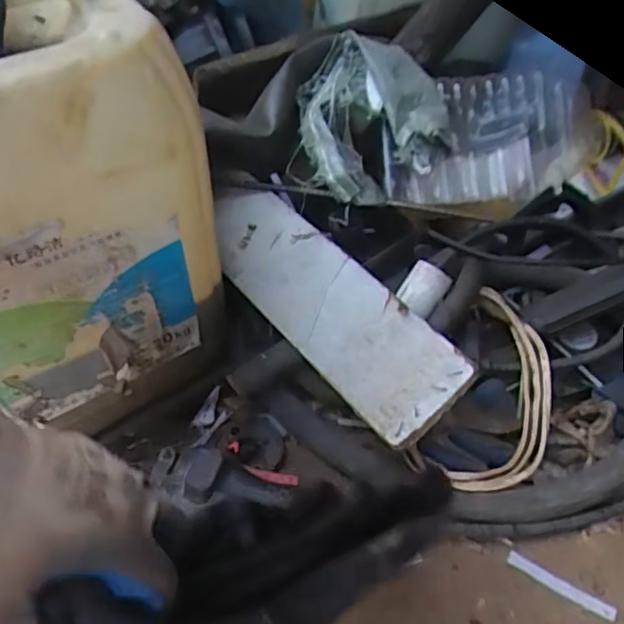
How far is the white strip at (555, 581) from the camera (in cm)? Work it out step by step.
Edges: (508, 556), (616, 618)
True size: about 10.4 cm
Size in the image = sqrt((616 - 508)^2 + (618 - 556)^2) = 125 px
Focal length: about 590 px
Distance from the camera = focal length * true size / size in the image = 590 * 10.4 / 125 = 49.1 cm
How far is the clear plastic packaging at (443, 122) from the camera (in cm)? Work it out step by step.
Edges: (297, 99), (584, 158)
True size: about 31.2 cm
Size in the image = sqrt((584 - 297)^2 + (158 - 99)^2) = 293 px
Distance from the camera = focal length * true size / size in the image = 590 * 31.2 / 293 = 62.8 cm
